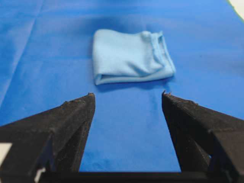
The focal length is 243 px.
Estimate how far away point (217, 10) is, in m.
0.635
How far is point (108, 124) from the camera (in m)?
0.372
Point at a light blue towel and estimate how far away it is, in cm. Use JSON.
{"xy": [131, 57], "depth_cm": 47.6}
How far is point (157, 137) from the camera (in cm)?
35.5
